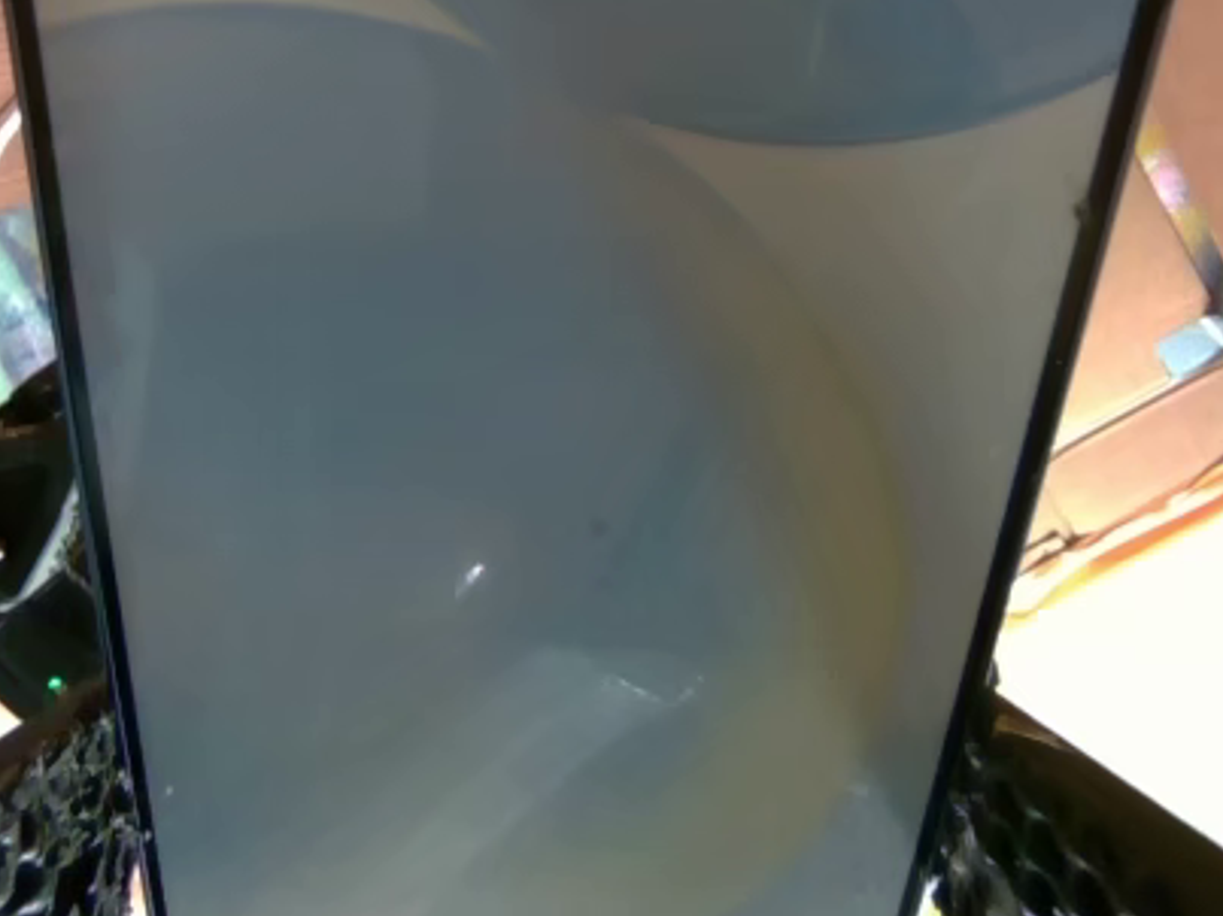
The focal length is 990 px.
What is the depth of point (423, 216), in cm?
7.0
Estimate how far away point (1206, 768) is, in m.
1.067
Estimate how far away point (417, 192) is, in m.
0.069
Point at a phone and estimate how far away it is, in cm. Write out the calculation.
Position in the image: (575, 141)
Edge pixels: (68, 379), (1063, 379)
Size in pixels = 1063 - 68 = 995 px
Actual size ≈ 7.5 cm
Distance from the camera = focal length × actual size / size in pixels = 990 × 7.5 / 995 = 7.5 cm
